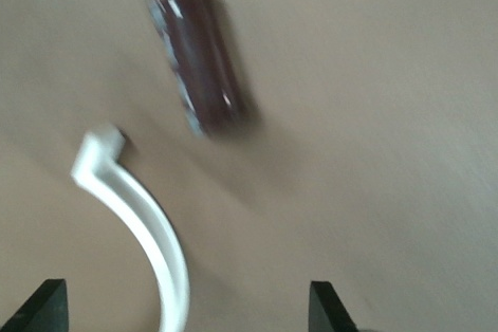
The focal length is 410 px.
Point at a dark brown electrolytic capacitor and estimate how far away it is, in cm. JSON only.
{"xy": [183, 14], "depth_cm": 17.1}
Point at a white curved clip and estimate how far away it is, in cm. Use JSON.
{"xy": [98, 174], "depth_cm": 20.3}
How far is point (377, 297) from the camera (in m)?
0.212
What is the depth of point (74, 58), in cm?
21.3
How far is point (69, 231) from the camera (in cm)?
23.9
